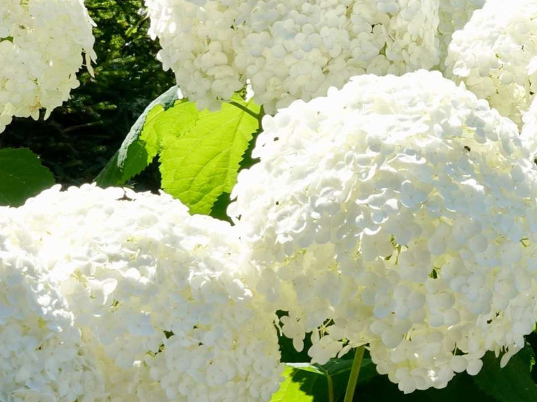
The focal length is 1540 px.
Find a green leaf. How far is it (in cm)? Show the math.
Location: (200, 148)
Opposite edges: (164, 190), (242, 100)
Size in the image = √((242 - 164)² + (190 - 100)²) = 119 px
Actual size ≈ 10.3 cm
Distance = focal length · actual size / size in the image = 1540 · 10.3 / 119 = 133.3 cm
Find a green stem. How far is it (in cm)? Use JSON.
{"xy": [349, 396], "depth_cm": 103.3}
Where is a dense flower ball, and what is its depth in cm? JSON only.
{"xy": [402, 227], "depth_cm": 91.4}
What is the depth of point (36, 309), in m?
0.873
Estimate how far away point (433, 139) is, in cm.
94.6
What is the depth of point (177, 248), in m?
0.950
